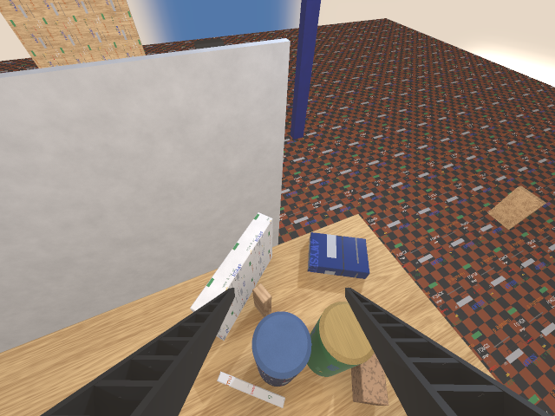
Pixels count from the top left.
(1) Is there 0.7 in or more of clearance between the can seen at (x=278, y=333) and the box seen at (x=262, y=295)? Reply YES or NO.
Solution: YES
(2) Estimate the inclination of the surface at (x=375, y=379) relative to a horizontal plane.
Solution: 0°
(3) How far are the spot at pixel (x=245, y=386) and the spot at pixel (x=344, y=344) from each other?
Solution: 4.8 in
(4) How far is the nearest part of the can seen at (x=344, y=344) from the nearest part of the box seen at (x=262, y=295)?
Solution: 2.4 in
